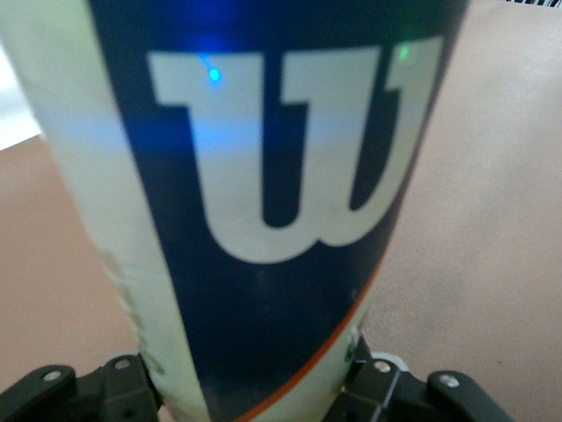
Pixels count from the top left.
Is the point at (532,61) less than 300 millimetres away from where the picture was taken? no
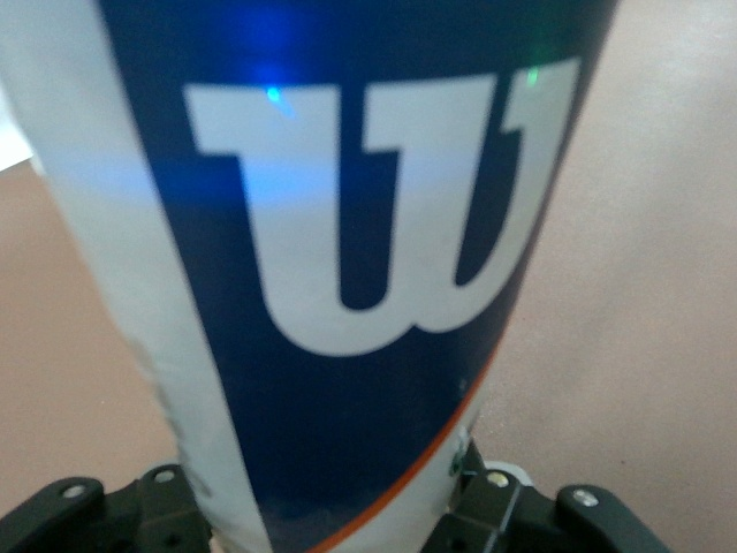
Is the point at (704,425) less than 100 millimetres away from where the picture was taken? no
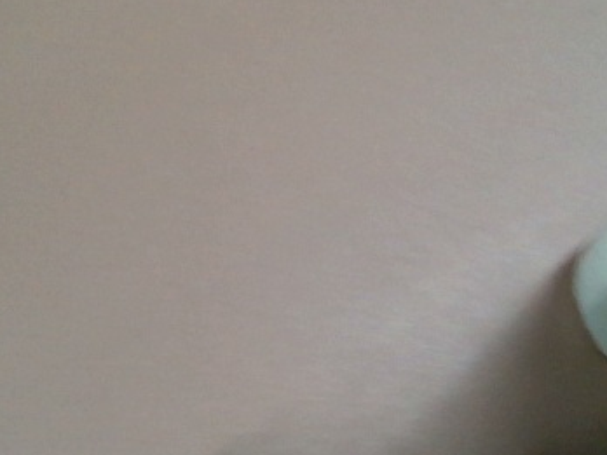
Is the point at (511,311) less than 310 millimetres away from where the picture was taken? yes
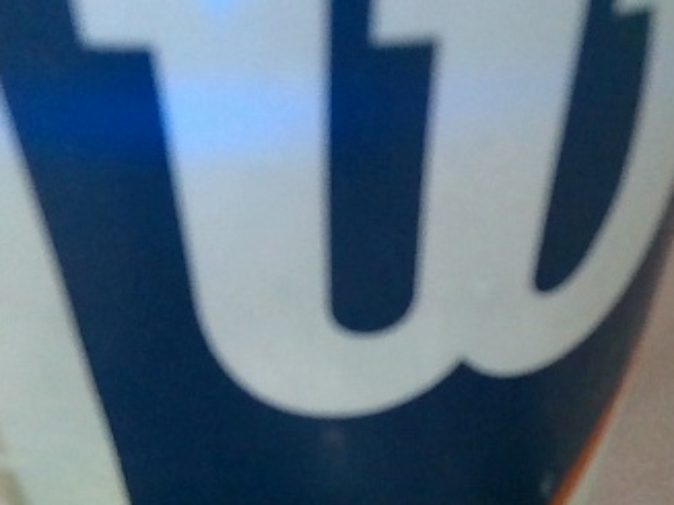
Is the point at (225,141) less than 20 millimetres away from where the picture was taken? no
